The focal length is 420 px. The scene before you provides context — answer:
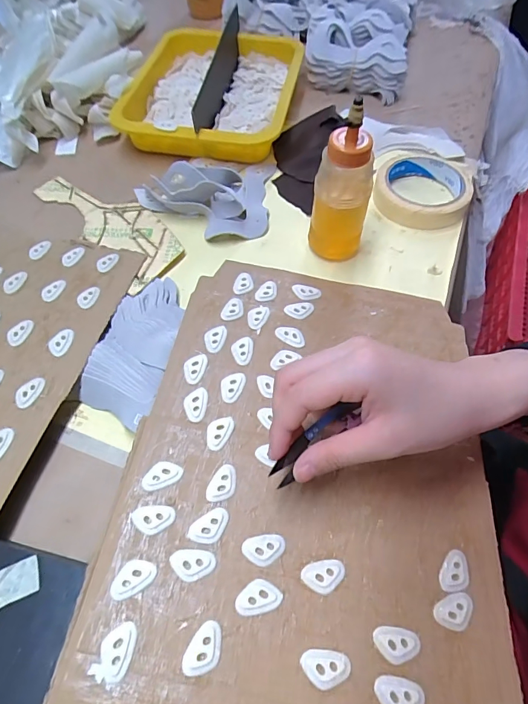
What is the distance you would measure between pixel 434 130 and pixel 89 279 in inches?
17.53

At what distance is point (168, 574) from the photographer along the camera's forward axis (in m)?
0.24

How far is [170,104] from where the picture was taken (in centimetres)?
53.6

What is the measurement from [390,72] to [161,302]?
444 millimetres

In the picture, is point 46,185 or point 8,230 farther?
point 46,185

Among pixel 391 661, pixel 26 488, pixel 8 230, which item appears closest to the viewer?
pixel 391 661

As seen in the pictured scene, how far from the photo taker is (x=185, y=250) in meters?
0.42

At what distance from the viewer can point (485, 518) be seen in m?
0.28

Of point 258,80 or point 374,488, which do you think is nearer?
point 374,488

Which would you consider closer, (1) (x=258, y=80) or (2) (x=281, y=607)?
(2) (x=281, y=607)

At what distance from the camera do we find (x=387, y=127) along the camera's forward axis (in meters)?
0.51

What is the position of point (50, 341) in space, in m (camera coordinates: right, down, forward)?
(-0.174, -0.009, 0.339)

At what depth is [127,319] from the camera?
36.0 cm

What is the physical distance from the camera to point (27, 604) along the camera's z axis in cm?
24.2

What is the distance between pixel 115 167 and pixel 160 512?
1.333 feet

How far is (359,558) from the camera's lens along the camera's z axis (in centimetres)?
25.5

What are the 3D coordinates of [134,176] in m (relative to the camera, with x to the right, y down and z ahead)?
(-0.149, -0.201, 0.476)

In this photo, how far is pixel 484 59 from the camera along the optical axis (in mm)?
611

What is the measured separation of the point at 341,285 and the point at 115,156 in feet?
1.07

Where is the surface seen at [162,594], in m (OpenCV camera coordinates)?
(-0.057, 0.136, 0.234)

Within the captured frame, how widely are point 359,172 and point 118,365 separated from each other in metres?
0.25

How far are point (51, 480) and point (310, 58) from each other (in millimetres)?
613

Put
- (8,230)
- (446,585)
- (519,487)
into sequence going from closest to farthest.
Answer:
1. (446,585)
2. (519,487)
3. (8,230)
